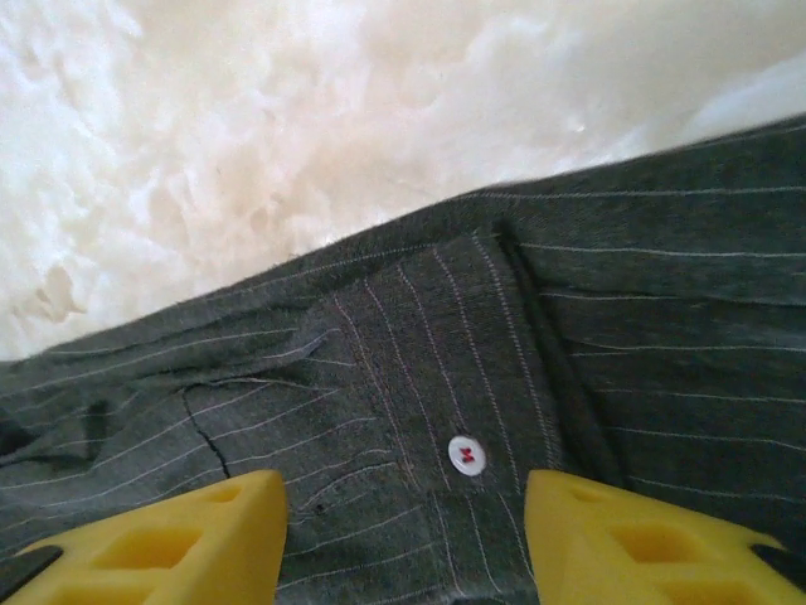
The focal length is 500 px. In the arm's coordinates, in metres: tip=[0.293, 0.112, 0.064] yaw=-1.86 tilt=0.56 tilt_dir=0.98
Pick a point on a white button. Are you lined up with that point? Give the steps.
White button: at (466, 454)
Going straight down, the gripper lands at: (489, 402)
Offset right in the picture ≈ -0.006 m
Offset up in the picture ≈ -0.018 m
Picture right, in the arm's axes = (cos(yaw), sin(yaw)) = (cos(-1.86), sin(-1.86)) = (-0.285, -0.958)
Picture up, in the arm's axes = (-sin(yaw), cos(yaw)) = (0.958, -0.285)
Move = offset right * picture right + offset up * picture up = -0.006 * (-0.285, -0.958) + (-0.018) * (0.958, -0.285) = (-0.016, 0.011) m
New position = tip + move = (0.293, 0.112) + (-0.016, 0.011) = (0.277, 0.123) m
Distance to move = sqrt((-0.016)^2 + 0.011^2) = 0.019 m
Lined up (within 0.02 m)? 0.019 < 0.02, so yes
